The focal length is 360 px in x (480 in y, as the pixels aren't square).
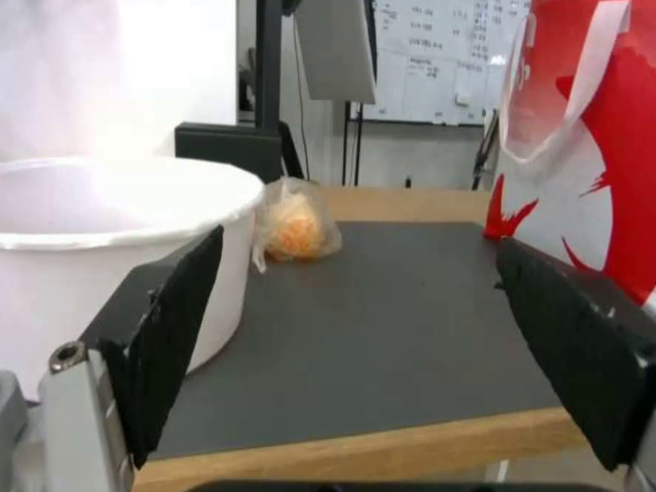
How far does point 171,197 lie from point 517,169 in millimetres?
449

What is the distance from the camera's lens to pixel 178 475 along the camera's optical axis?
0.708 ft

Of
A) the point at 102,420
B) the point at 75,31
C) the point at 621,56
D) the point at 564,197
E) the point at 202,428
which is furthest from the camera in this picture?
the point at 75,31

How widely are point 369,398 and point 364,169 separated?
3.04 m

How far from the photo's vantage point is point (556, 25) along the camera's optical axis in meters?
0.39

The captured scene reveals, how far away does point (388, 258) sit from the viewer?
1.636 ft

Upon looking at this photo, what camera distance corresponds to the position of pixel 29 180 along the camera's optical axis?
0.32 m

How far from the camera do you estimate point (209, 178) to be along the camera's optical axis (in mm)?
372

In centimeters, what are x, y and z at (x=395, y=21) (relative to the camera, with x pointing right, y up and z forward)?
(54.1, 133.8, 283.8)

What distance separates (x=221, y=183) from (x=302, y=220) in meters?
0.12

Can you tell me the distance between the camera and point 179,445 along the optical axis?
22.8cm

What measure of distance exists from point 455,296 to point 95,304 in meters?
0.35

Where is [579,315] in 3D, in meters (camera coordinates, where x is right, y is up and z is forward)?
(0.064, -0.013, 0.090)

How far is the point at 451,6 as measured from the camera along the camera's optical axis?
2898mm

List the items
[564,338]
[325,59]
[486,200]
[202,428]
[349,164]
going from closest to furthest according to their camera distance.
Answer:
[564,338] → [202,428] → [486,200] → [325,59] → [349,164]

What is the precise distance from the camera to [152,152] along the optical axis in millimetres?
777

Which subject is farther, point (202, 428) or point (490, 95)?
point (490, 95)

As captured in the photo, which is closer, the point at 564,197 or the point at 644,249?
the point at 644,249

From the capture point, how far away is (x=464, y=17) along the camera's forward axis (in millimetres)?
2945

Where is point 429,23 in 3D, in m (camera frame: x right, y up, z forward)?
(0.828, 1.354, 2.897)

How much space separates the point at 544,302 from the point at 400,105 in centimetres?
311.0

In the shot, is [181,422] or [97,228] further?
[97,228]

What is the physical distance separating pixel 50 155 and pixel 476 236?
33.37 inches
